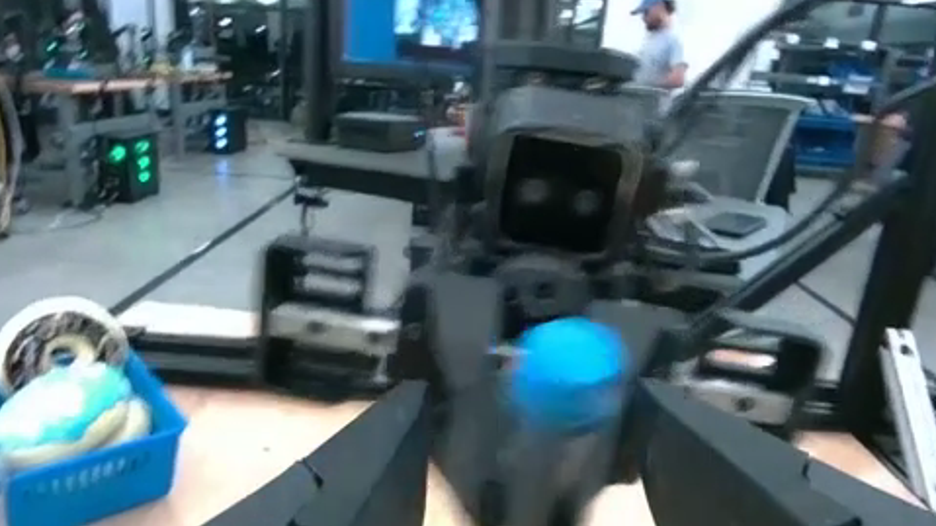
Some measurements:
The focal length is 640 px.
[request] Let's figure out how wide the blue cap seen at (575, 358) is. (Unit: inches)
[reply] 0.7 inches
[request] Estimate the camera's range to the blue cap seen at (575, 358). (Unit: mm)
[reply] 106 millimetres
